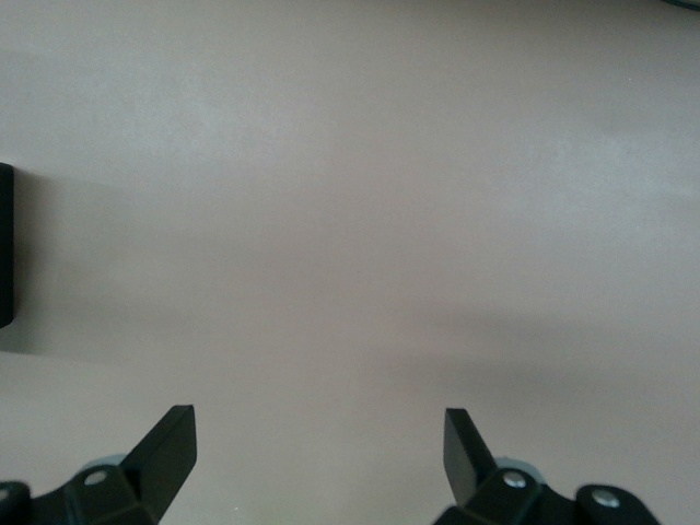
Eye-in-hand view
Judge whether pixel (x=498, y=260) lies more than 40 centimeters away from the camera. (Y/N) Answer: Y
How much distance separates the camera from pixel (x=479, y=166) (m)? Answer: 0.55 meters or so.
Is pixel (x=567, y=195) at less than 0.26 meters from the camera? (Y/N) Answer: N
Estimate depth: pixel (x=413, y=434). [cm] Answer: Pixel (x=413, y=434) sits about 60 centimeters away.
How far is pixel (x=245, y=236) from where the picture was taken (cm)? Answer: Somewhere near 57 centimeters.
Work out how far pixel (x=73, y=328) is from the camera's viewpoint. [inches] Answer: About 23 inches from the camera.
